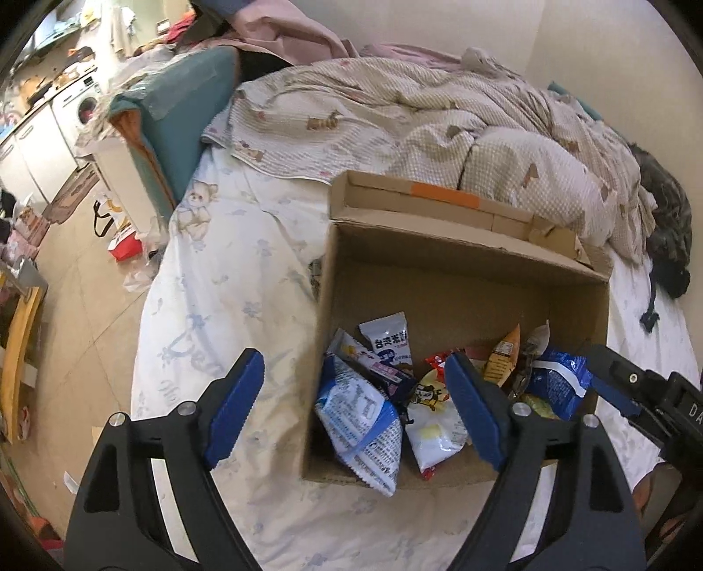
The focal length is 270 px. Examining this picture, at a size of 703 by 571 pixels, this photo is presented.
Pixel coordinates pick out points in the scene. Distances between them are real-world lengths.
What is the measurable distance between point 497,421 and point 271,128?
23.28 inches

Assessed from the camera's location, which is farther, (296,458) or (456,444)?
(296,458)

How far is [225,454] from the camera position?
64 mm

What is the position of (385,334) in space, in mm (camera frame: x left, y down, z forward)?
(-31, 51, 253)

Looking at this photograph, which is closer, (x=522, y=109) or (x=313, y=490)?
(x=313, y=490)

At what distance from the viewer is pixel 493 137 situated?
37.5 cm

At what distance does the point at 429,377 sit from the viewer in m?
0.190

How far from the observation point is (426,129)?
413mm

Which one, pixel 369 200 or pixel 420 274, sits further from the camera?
pixel 369 200

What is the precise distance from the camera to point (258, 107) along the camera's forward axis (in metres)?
0.487

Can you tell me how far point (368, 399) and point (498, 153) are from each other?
41.6 centimetres

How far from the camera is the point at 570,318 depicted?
239mm

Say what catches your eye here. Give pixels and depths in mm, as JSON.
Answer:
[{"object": "bedsheet", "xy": [229, 281], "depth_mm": 321}, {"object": "cardboard box", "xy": [466, 290], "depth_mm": 275}]

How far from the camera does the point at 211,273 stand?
1.061ft

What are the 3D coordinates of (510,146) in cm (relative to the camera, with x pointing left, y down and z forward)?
(-26.3, -22.6, 35.6)

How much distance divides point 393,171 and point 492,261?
0.964ft

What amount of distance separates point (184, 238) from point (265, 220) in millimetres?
131

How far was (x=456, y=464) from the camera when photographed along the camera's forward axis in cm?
18.3
